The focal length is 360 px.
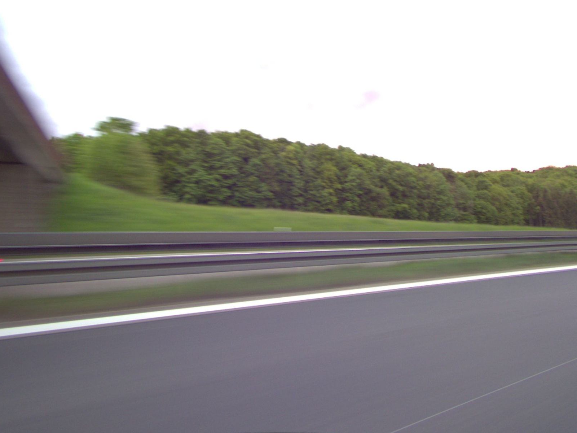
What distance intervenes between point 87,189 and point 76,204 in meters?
2.84

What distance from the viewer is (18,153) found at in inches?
680

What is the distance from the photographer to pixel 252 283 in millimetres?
7558

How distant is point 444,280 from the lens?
344 inches

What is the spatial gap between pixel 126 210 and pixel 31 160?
7.08 m

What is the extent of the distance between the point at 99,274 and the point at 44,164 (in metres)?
15.8

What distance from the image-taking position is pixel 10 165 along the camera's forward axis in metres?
16.9

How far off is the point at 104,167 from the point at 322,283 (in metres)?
41.7

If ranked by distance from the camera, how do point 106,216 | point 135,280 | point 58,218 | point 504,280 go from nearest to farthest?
point 135,280
point 504,280
point 58,218
point 106,216

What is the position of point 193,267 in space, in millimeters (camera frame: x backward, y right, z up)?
(-6321, -1695, -874)

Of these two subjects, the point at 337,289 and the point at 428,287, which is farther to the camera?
the point at 428,287

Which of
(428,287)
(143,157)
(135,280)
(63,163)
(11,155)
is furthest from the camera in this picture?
(143,157)

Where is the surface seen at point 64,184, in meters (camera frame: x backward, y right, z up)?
(-25.61, -16.32, 2.19)

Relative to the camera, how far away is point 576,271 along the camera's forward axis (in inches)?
436

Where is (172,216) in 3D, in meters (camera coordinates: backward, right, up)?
(-24.53, -8.09, 0.00)

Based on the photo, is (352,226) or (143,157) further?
(143,157)

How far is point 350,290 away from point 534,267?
321 inches

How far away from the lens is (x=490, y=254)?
13.0m

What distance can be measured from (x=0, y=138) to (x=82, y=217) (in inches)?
252

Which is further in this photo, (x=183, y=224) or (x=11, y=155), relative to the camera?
(x=183, y=224)

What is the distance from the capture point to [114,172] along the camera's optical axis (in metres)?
35.5

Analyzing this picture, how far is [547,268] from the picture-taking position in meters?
11.5

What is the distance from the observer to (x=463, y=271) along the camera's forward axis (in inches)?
405
